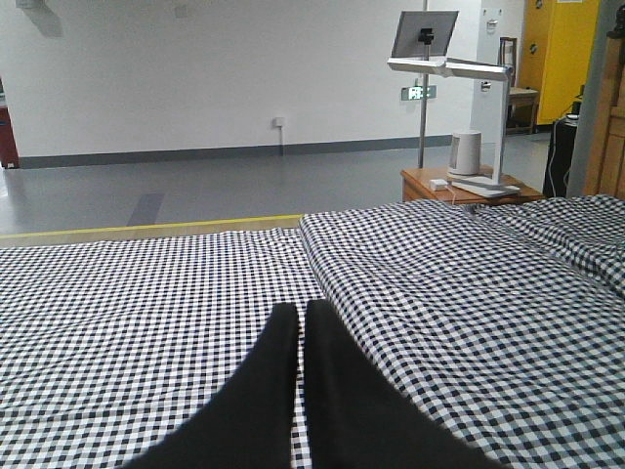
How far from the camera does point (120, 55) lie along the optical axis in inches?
159.52

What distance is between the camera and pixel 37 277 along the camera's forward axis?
1.254 m

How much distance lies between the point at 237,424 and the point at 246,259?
4.088ft

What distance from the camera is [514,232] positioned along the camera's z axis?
4.391 feet

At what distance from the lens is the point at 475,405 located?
65.1 centimetres

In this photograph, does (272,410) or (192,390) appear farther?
(192,390)

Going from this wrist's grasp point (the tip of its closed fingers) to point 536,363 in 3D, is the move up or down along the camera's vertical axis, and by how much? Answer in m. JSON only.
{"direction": "down", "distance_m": 0.192}

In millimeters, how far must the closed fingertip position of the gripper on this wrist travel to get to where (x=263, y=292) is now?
1022

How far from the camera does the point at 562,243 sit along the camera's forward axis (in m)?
1.198

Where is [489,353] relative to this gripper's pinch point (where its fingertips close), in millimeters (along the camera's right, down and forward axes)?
(292, 187, 641)

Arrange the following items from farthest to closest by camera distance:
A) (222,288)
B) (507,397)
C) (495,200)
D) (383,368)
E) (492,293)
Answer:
(495,200) → (222,288) → (492,293) → (383,368) → (507,397)

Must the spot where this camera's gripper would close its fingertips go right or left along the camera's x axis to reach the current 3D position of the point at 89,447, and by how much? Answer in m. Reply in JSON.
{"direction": "left", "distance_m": 0.310}

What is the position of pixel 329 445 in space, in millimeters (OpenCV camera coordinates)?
(4, 36, 77)

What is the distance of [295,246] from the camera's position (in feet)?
4.489

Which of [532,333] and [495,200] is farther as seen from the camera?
[495,200]

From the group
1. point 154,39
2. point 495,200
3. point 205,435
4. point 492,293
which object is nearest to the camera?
point 205,435

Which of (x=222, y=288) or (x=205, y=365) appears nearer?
(x=205, y=365)

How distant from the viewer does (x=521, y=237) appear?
129.8cm

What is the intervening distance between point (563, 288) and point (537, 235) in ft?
1.304

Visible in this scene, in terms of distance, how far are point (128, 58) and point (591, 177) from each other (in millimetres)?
3627

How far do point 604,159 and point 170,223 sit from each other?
2.286m

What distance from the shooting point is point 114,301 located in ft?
3.657

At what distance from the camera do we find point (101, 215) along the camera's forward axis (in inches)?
124.25

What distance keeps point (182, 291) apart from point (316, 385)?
109.3cm

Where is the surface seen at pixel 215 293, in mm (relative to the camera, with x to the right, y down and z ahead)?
(-202, 186, 1130)

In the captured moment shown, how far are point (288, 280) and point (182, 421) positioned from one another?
47.4cm

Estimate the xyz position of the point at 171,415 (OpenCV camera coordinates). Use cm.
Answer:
(-20.5, 31.7, 76.6)
